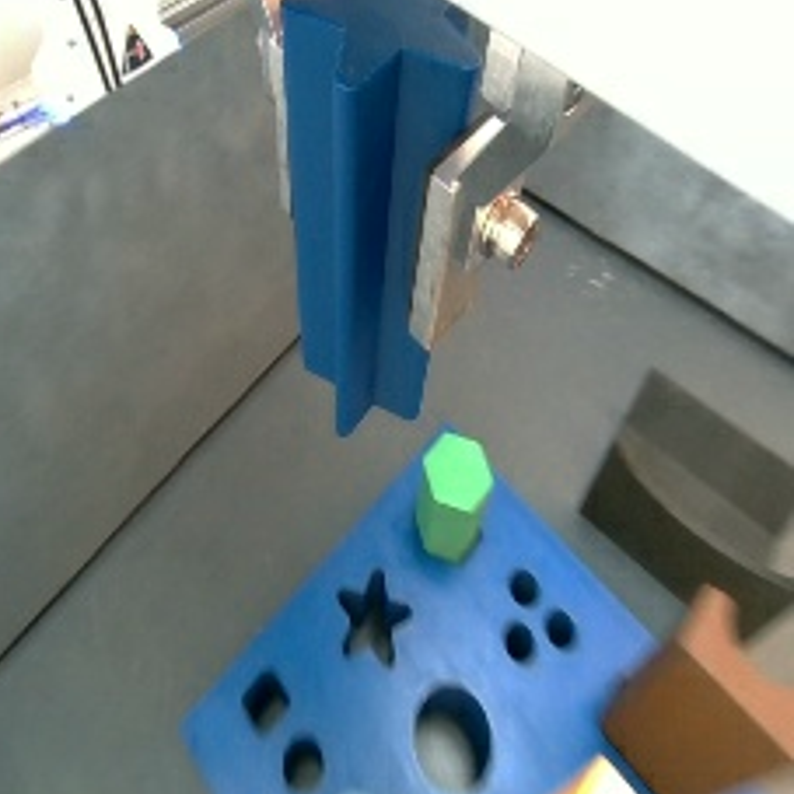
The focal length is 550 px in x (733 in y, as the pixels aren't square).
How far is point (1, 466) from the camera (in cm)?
36.6
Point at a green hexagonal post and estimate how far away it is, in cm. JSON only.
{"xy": [449, 498], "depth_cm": 31.2}
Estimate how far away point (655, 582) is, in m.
0.389
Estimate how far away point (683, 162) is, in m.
0.518
